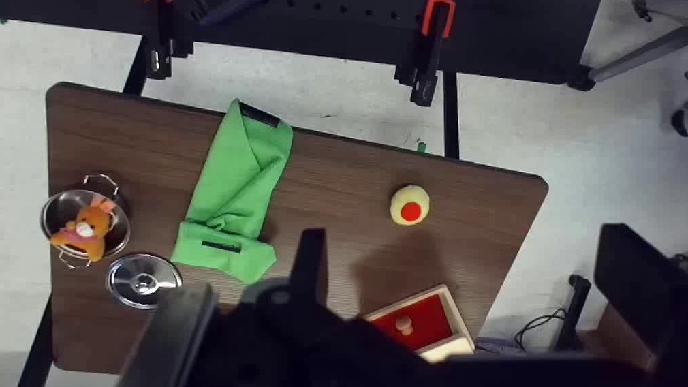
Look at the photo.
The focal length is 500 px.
Tell me the distance from the camera to the spot at (x=500, y=9). Report lengths in inches.
=> 20.9 inches.
What's the camera's distance to the spot at (x=100, y=154), in inches?
=> 24.2 inches.
how far away is the spot at (x=41, y=203) from the camera in this shot
Report lengths in inches.
=> 56.0 inches.
depth check: the spot at (x=389, y=9) vs the spot at (x=339, y=271), which is farther
=> The spot at (x=339, y=271).
Camera-to-spot at (x=684, y=172) range, in inches?
=> 55.9 inches.
I need the actual distance from the spot at (x=41, y=203) to the spot at (x=339, y=271), not the on-screen one. Report lengths in inches.
=> 42.5 inches.
